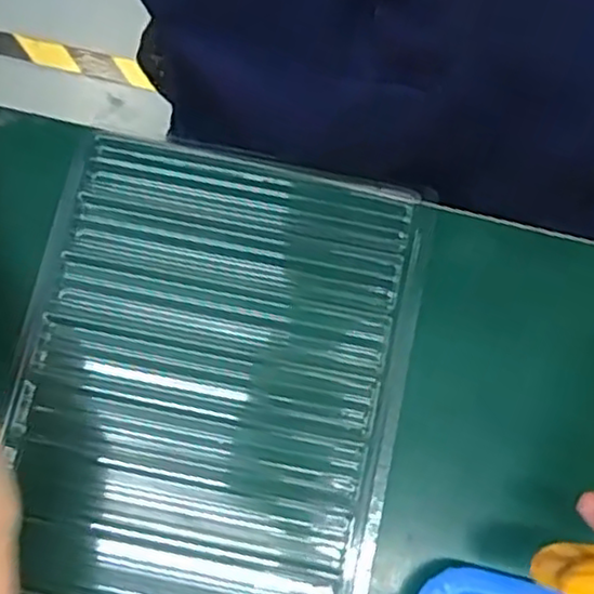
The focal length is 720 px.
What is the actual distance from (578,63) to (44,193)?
0.232 meters

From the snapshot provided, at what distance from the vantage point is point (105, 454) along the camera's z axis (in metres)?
0.306

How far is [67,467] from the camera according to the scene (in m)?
0.302

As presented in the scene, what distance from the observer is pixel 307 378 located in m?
0.315

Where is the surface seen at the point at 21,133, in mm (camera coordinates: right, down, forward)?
(-128, -74, 349)

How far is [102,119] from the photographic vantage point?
119.5 cm

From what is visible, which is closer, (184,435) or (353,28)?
(353,28)

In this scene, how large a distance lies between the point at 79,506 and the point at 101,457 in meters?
0.022

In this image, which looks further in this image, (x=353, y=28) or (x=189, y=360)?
(x=189, y=360)

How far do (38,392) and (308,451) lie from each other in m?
0.119

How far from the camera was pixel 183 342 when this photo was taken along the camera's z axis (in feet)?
1.065

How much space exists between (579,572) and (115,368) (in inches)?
8.10

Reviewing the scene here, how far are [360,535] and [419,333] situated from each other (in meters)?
0.092

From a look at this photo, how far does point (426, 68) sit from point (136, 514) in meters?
0.211

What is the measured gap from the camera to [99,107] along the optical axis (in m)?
1.196

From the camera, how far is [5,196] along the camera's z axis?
0.342 metres

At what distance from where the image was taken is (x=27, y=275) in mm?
329

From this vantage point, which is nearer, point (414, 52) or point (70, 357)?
point (414, 52)

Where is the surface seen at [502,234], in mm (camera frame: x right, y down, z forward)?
(95, -28, 336)

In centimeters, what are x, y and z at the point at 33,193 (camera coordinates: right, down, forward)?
(-12.1, -4.6, 34.2)

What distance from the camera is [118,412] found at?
31.3 cm
